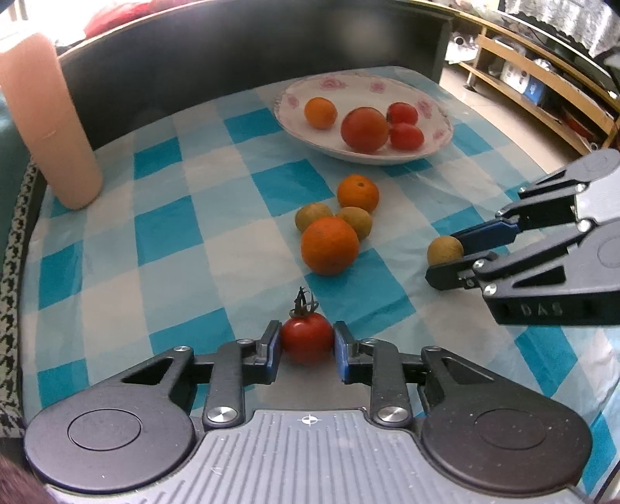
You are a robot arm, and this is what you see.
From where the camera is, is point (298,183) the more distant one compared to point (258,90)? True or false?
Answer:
False.
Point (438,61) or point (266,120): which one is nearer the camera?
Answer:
The closer one is point (266,120).
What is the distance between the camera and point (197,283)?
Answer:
Approximately 187 mm.
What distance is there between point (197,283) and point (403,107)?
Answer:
Close to 256 mm.
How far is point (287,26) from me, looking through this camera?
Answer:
Approximately 270 mm.
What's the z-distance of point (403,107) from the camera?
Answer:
The camera is 259 mm from point (403,107).
